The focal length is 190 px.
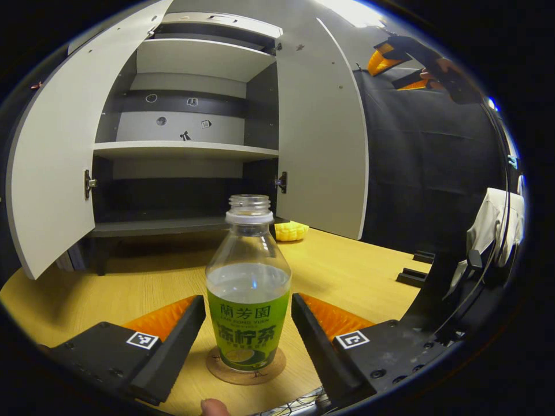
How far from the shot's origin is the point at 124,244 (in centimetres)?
45.8

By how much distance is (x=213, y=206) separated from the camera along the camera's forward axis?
642 millimetres

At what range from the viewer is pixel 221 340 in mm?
119

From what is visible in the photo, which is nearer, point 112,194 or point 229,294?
point 229,294

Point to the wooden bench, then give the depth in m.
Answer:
[110,289], 0.226 m

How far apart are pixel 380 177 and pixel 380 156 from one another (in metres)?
0.168

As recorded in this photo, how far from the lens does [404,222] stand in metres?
1.074

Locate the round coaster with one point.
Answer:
(247,378)

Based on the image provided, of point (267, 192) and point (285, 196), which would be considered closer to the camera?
point (285, 196)

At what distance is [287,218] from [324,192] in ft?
0.446

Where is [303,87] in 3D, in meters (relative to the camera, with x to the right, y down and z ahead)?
(0.083, -0.354, 0.384)

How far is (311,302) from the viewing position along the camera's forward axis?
12.6 cm

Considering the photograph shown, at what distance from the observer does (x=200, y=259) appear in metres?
0.464

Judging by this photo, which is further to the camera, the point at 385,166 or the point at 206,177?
the point at 385,166

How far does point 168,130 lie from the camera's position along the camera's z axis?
0.533 m

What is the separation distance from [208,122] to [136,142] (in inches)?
16.42

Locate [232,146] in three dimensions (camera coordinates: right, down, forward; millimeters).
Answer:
(-99, -162, 394)

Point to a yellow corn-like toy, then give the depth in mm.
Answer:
(291,231), 637 mm

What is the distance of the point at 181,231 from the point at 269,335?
0.308 meters

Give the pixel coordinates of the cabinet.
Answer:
[185,152]

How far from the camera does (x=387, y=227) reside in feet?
3.913
